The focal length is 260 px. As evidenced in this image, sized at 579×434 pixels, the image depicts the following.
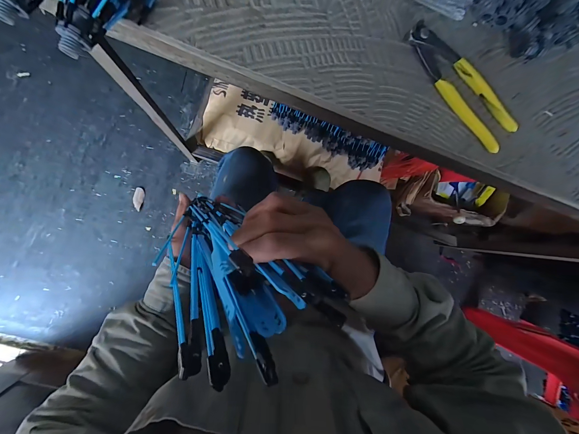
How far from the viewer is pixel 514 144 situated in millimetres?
312

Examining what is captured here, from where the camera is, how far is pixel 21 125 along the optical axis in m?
0.878

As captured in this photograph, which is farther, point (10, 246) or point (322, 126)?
point (10, 246)

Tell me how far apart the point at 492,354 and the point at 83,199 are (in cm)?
114.2

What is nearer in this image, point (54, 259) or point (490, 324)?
point (54, 259)

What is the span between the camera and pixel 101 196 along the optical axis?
912 mm

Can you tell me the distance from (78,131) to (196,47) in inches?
36.44

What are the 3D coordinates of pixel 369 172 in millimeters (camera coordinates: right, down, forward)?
(276, -153, 881)

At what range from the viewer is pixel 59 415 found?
24.1 centimetres

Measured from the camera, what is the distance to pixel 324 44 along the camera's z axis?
0.275 meters

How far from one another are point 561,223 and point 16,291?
1931 mm

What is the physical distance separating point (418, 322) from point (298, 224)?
16.8 cm

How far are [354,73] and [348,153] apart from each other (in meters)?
0.539

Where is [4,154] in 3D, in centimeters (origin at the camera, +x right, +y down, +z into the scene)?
(-94.0, -20.8, 85.5)

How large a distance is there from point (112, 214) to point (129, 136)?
0.937 feet

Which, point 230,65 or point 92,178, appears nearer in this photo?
point 230,65

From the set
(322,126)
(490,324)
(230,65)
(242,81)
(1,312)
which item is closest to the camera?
(230,65)

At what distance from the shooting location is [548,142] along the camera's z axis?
0.319m

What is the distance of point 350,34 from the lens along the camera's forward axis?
27.9cm

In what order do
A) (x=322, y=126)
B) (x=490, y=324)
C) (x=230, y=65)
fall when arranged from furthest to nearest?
(x=490, y=324) > (x=322, y=126) > (x=230, y=65)

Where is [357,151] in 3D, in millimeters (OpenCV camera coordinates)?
(209, -201, 787)

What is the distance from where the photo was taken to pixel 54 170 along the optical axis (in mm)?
885

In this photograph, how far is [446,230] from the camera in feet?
3.642
